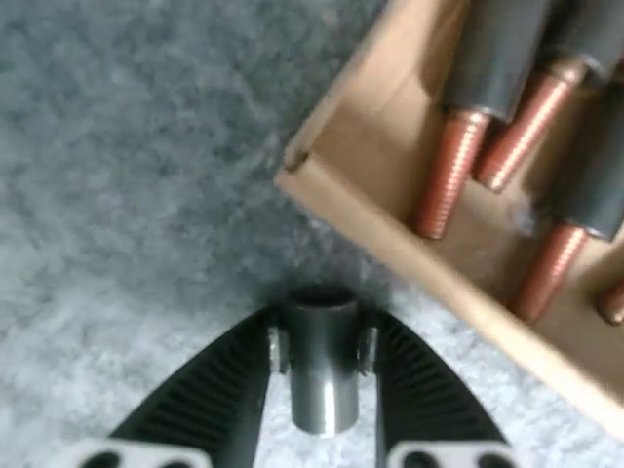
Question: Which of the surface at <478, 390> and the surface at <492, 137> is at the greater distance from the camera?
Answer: surface at <478, 390>

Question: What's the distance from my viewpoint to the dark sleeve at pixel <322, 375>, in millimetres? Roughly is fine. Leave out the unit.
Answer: 101

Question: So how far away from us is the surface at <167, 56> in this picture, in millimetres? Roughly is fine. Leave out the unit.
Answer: 92

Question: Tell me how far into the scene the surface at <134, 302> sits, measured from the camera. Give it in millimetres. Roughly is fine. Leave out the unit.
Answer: 106

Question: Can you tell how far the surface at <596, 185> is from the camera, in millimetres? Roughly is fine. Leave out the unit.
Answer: 91

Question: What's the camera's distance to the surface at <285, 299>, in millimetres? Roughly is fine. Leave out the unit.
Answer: 108

